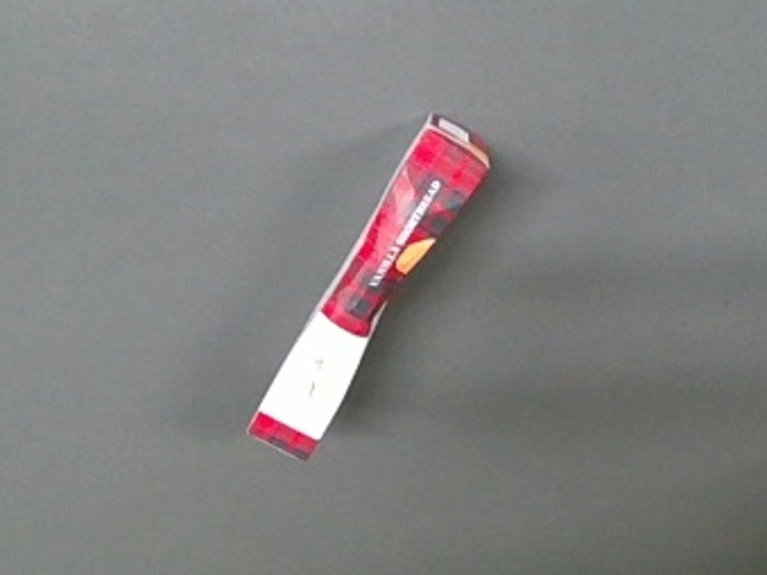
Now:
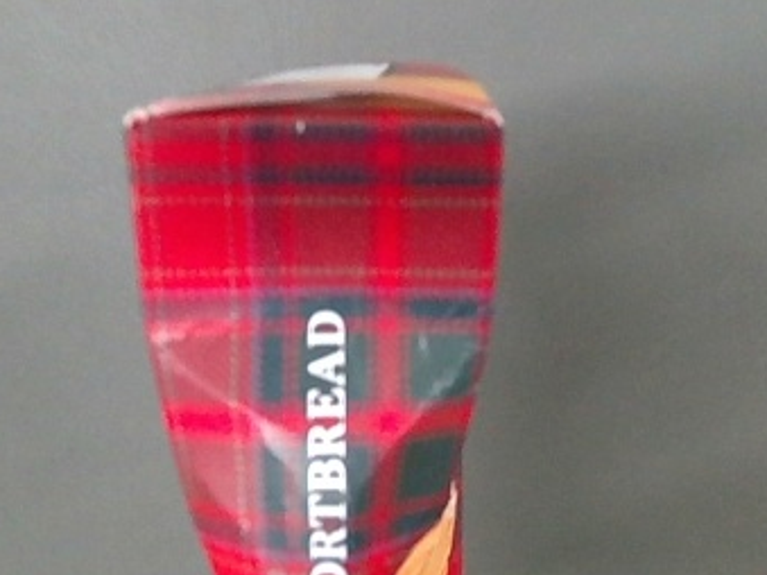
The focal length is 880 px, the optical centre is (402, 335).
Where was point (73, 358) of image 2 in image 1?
[245, 159]
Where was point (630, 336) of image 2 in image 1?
[610, 248]
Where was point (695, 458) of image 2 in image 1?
[634, 348]
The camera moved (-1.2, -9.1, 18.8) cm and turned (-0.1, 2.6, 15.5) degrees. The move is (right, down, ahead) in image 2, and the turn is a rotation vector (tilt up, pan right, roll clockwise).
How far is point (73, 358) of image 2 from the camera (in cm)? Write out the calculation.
Match in image 1: (245, 159)
Lens distortion: small
Corrected for the turn = (245, 159) rotated by (0.1, -2.6, -15.5) degrees = (162, 210)
Parallax in y = 210 - 358 = -148 px
Pixels from centre = 210 - 335 = -125 px
Depth = (focal length × move down - pixels from centre × move ahead) / parallax = (880 × (-9.1) - (-125) × 18.8) / (-148) = (-8008 - (-2350)) / (-148) = -5658 / (-148) = 38.2 cm
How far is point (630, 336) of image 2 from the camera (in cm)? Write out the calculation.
Match in image 1: (610, 248)
Lens distortion: small
Corrected for the turn = (610, 248) rotated by (0.1, -2.6, -15.5) degrees = (538, 201)
Parallax in y = 201 - 336 = -135 px
Pixels from centre = 201 - 335 = -134 px
Depth = (focal length × move down - pixels from centre × move ahead) / parallax = (880 × (-9.1) - (-134) × 18.8) / (-135) = (-8008 - (-2519.2)) / (-135) = -5488.8 / (-135) = 40.7 cm
